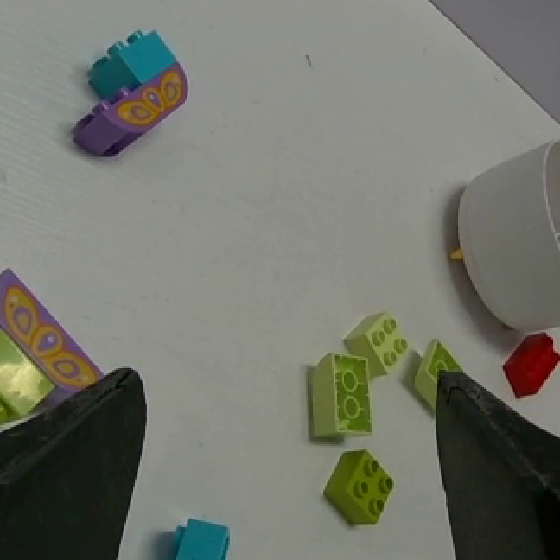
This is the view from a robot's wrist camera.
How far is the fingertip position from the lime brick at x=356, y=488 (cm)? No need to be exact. 26 centimeters
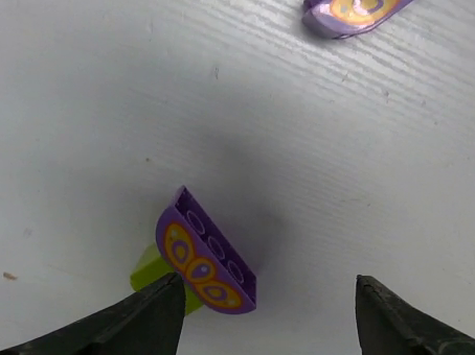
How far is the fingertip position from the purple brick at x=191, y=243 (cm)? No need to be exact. 5 centimeters
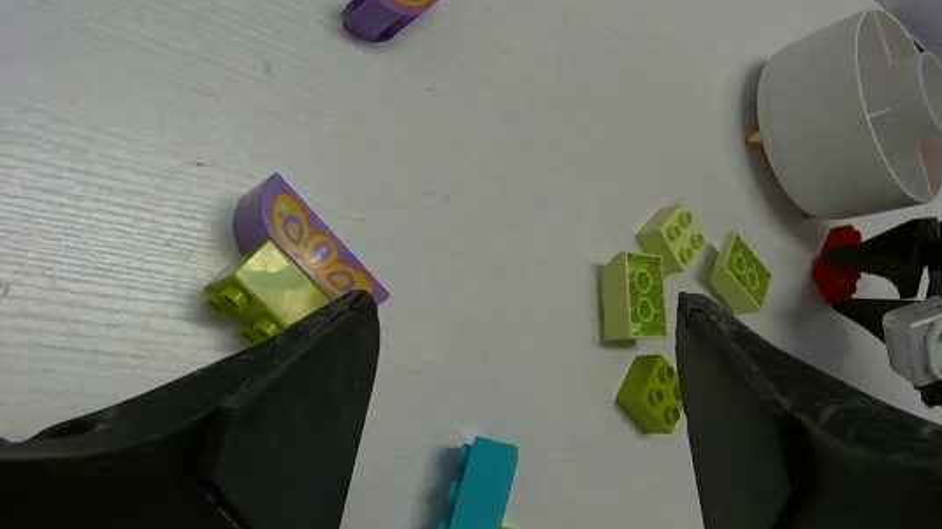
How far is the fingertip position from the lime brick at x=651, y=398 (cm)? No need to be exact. 24 centimeters
